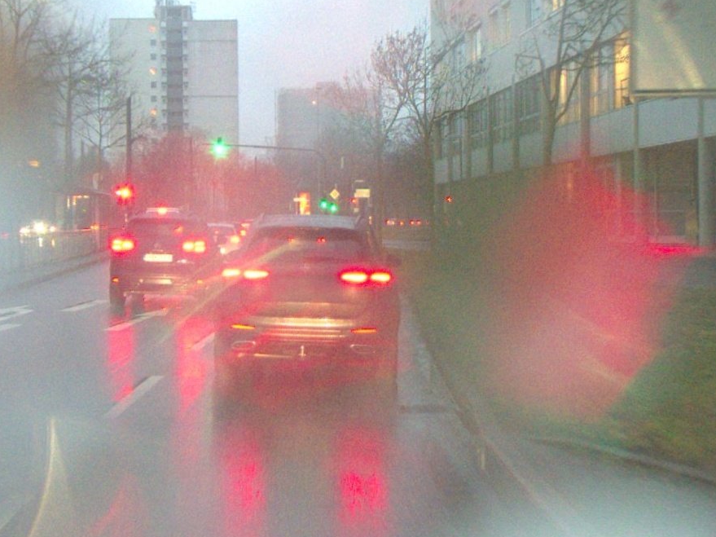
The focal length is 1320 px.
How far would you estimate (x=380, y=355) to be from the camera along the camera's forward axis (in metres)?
12.3

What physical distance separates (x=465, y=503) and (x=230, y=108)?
414cm

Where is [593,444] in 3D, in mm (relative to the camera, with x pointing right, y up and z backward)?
(1715, -1227, -9854)

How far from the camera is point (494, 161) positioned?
1050cm

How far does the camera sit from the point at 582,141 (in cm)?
1040

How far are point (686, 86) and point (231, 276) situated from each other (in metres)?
6.49

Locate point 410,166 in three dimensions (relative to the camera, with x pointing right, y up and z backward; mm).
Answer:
(477, 907, -12279)

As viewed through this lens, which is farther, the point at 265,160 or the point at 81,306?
the point at 81,306

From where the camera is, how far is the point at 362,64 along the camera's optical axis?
10.3 metres

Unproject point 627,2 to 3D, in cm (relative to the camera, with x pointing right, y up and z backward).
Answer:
(250, 236, -1237)

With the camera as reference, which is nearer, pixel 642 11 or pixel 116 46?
pixel 642 11

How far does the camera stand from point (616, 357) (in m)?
12.8

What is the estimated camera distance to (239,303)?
483 inches

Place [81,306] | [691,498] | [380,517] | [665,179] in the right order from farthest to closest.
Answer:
1. [665,179]
2. [81,306]
3. [380,517]
4. [691,498]

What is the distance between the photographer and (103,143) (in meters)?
62.1

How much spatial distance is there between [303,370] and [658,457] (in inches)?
179

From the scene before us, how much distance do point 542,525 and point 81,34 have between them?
2935 centimetres

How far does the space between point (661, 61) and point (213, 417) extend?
16.3 ft

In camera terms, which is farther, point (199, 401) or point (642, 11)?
point (199, 401)

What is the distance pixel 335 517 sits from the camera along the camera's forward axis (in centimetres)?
1215

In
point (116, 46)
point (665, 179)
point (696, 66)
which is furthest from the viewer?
point (665, 179)

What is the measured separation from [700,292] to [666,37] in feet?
31.3

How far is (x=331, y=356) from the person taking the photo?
12249 millimetres
